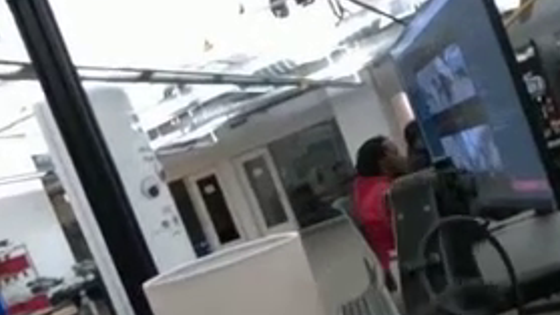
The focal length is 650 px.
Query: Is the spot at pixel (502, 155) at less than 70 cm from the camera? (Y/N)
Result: N.
